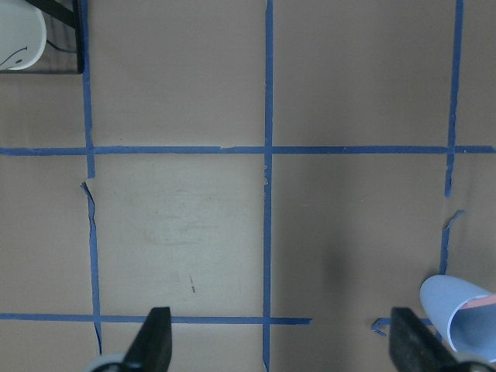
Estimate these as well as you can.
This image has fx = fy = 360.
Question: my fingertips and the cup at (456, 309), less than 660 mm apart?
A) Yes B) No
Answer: A)

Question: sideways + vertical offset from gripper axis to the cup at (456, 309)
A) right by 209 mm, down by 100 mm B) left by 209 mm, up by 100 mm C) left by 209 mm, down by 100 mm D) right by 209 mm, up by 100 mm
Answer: A)

